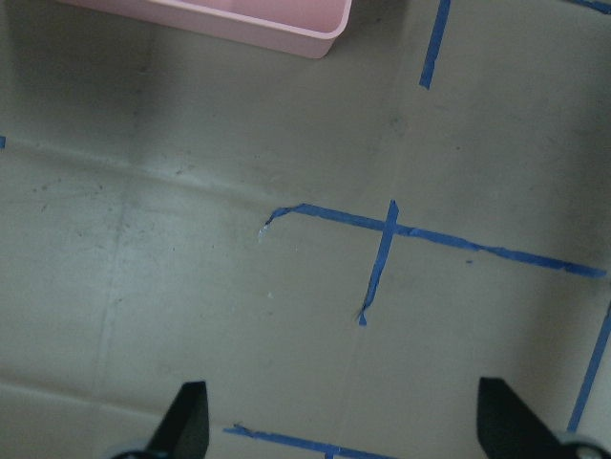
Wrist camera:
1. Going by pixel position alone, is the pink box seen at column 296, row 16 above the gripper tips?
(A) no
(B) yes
B
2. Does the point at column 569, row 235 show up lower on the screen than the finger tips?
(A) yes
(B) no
B
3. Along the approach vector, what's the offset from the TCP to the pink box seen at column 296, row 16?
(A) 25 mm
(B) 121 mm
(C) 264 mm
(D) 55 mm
C
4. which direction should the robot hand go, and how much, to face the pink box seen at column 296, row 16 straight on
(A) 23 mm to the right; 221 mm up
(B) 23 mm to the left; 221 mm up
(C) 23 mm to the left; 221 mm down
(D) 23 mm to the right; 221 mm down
B
